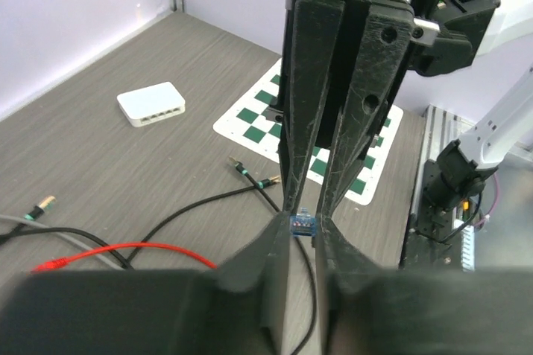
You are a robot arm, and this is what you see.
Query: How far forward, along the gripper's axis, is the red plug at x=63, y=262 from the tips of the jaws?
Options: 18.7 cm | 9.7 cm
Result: 9.7 cm
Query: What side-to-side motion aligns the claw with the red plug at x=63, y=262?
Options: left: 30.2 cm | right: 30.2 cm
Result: left: 30.2 cm
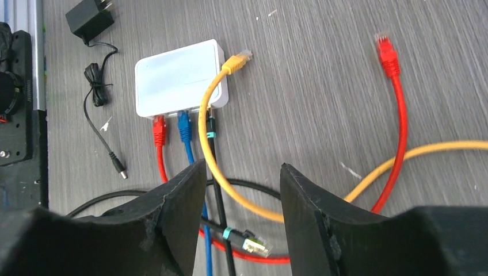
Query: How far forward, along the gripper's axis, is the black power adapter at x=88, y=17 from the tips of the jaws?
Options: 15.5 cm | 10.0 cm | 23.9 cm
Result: 23.9 cm
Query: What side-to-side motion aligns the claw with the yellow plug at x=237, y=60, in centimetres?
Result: left: 0.5 cm
